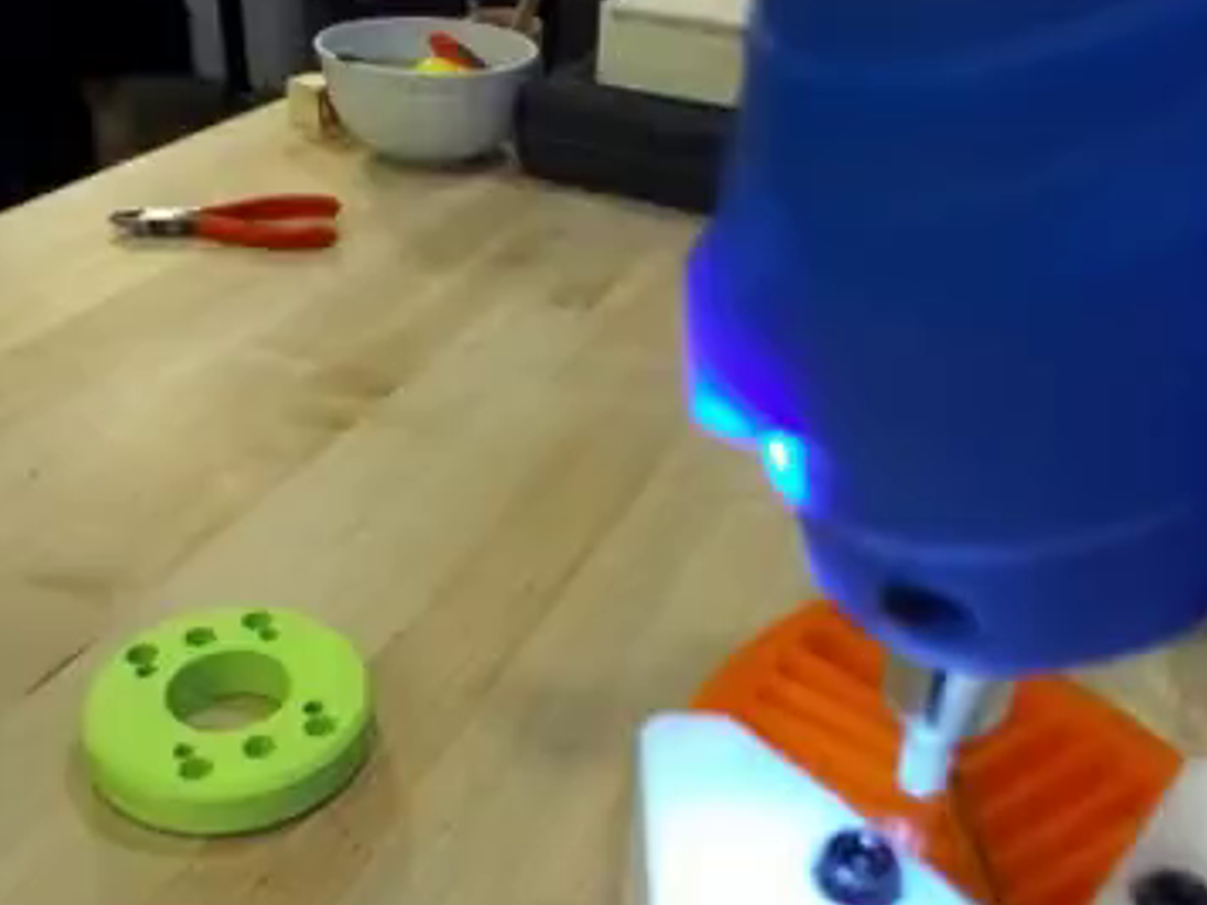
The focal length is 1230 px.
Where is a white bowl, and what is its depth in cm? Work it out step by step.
Location: (432, 120)
Edge pixels: (330, 89), (517, 89)
Span in pixels = 517 - 330 = 187 px
True span ≈ 12.4 cm
Distance from the camera = focal length * true span / span in pixels = 1230 * 12.4 / 187 = 81.6 cm
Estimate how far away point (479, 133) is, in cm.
83.8
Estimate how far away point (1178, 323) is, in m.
0.067
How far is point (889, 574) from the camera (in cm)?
8.8
